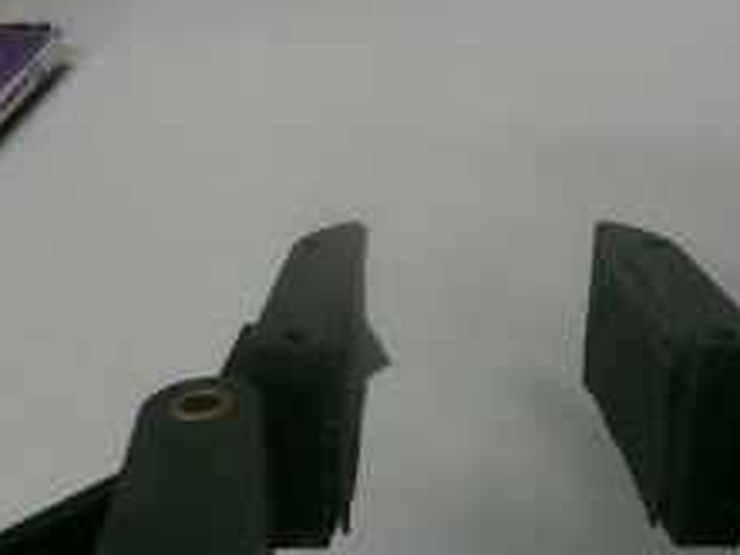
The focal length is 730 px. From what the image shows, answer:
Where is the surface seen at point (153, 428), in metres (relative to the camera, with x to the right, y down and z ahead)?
(-0.019, 0.013, 0.067)

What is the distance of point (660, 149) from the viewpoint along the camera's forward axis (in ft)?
0.49

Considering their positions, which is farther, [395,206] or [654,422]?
[395,206]

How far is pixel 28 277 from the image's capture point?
20.5 centimetres

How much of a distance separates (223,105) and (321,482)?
162mm

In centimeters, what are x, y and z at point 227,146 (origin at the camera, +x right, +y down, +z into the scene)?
(-4.0, -3.7, 20.5)

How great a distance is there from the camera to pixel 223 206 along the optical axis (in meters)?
0.19

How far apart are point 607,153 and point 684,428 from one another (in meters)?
0.10

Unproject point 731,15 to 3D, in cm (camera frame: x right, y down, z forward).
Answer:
(8.5, -6.2, 16.4)

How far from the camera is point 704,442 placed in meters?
0.07

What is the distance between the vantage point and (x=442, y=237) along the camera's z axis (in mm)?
160

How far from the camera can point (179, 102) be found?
226 mm

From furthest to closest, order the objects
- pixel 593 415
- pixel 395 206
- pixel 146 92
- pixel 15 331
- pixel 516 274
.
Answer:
pixel 146 92 > pixel 15 331 > pixel 395 206 > pixel 516 274 > pixel 593 415

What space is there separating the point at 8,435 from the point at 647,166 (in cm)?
15.6

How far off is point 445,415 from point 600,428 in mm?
28

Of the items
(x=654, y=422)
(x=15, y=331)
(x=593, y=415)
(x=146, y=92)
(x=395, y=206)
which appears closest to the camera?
(x=654, y=422)

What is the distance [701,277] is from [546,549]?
5.7cm

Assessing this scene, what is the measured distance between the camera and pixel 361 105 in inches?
7.63

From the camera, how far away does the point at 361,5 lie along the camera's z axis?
0.720 ft

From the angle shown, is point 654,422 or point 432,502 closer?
point 654,422

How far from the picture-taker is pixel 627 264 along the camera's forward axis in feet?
0.29

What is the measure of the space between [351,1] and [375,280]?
10.7 centimetres

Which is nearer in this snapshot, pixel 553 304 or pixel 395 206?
pixel 553 304
